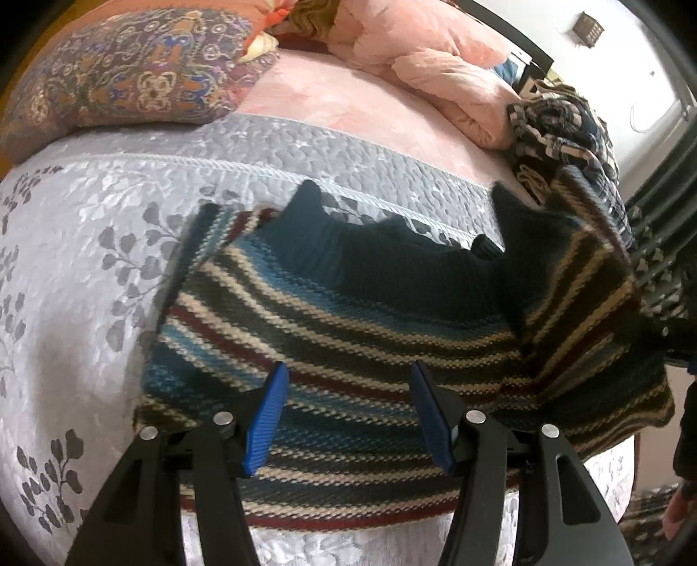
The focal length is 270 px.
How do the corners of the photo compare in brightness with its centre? Darker, with black corners
Tell me by how much the striped knit sweater at pixel (349, 322) is farther from the camera than the spot at (166, 399). ~7.8 cm
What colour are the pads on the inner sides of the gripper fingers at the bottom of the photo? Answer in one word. Blue
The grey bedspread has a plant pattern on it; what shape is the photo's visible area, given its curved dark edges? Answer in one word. Round
